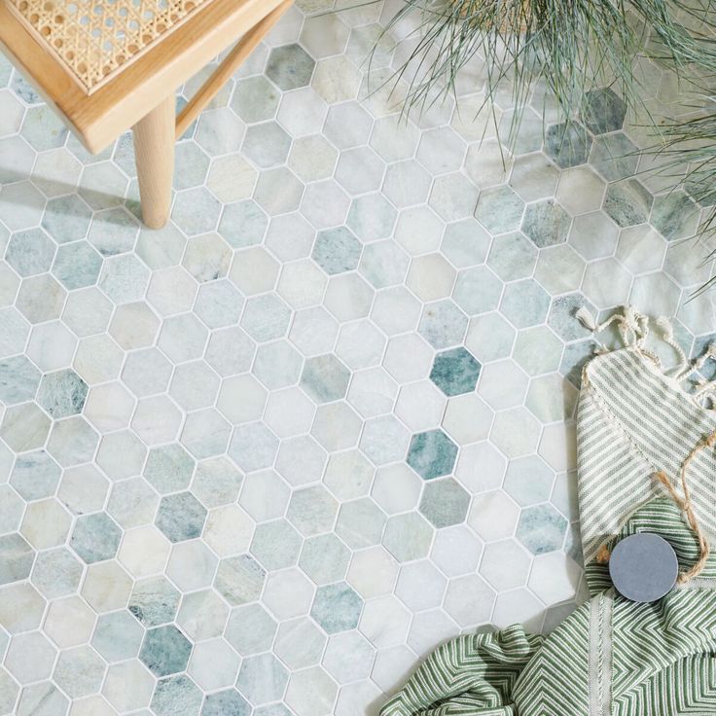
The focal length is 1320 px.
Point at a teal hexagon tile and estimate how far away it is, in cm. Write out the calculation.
Pixel: (164, 651)
Opposite edges: (152, 672), (178, 629)
Apparent span = sqrt((178 - 152)^2 + (672 - 629)^2) = 50 px
Actual span ≈ 5.5 cm
Distance = focal length * actual span / apparent span = 1320 * 5.5 / 50 = 145.2 cm
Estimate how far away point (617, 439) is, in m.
1.483
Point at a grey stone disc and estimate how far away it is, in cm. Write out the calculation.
Pixel: (643, 567)
Opposite edges: (625, 538), (662, 595)
Apparent span = sqrt((662 - 625)^2 + (595 - 538)^2) = 68 px
Actual span ≈ 7.5 cm
Distance = focal length * actual span / apparent span = 1320 * 7.5 / 68 = 145.6 cm
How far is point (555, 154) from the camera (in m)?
1.536
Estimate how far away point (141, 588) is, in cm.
144.7
